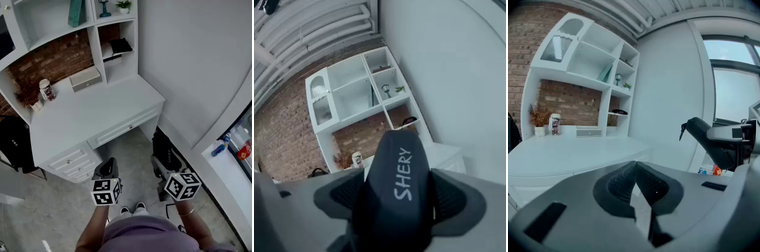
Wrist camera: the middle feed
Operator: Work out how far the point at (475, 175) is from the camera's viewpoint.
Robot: 0.498 meters
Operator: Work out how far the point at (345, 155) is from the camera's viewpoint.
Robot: 1.125 meters
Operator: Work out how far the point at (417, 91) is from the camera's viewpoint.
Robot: 0.991 meters
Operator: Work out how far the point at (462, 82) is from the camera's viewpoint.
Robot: 0.401 meters
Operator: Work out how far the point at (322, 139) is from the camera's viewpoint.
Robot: 0.886 meters
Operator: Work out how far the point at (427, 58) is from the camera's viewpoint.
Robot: 0.601 meters
